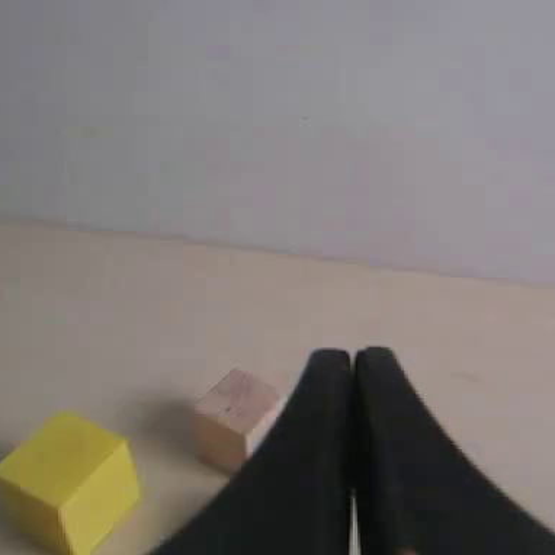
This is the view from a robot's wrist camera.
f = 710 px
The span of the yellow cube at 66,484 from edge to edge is 3.3 in.
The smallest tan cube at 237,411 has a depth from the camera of 20.2 in.
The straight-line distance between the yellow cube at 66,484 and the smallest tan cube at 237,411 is 4.7 in.
